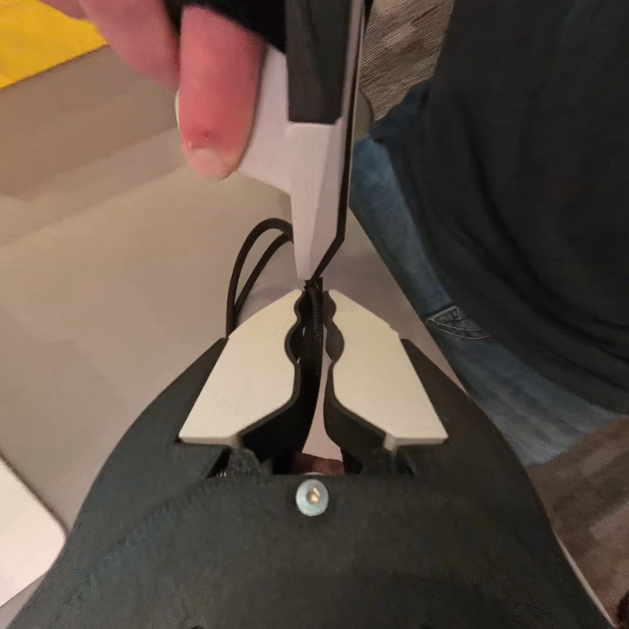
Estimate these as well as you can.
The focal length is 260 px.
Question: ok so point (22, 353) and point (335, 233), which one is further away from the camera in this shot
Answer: point (22, 353)

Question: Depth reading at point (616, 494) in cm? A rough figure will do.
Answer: 108

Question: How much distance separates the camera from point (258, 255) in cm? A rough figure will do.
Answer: 26

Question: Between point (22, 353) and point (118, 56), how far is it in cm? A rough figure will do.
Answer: 29

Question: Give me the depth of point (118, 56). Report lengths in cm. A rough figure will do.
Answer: 24

